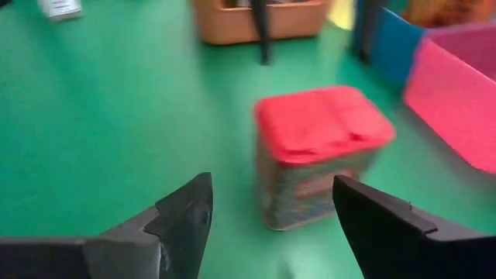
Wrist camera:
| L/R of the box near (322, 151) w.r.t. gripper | Right |
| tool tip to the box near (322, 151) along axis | 1.1cm |
